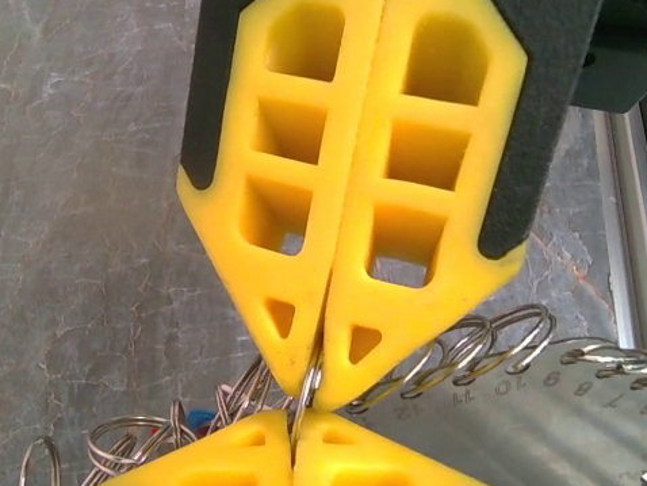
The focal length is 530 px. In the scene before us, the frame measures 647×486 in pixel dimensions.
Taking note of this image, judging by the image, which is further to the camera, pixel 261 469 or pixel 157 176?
pixel 157 176

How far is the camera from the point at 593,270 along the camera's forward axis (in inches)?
10.57

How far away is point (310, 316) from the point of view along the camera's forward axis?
3.04 inches

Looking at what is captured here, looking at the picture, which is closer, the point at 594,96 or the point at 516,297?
the point at 594,96

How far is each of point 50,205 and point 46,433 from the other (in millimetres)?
120

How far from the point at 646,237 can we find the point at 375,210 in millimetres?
263

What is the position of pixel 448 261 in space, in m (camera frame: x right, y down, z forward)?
(0.017, 0.003, 0.073)

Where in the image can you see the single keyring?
(307,389)

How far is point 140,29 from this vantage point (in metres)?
0.364

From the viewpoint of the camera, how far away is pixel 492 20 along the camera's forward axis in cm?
6.9

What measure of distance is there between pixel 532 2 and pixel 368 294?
43 mm

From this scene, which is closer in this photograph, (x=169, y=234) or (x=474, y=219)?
(x=474, y=219)

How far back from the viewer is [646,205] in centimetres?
29.6

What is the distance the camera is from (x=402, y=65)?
0.235 ft

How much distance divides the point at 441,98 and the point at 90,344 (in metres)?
0.198

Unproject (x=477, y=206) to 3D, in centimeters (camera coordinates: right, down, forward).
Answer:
(2.0, -0.5, 7.2)

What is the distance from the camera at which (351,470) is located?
7.2 centimetres

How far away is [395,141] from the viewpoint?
77mm
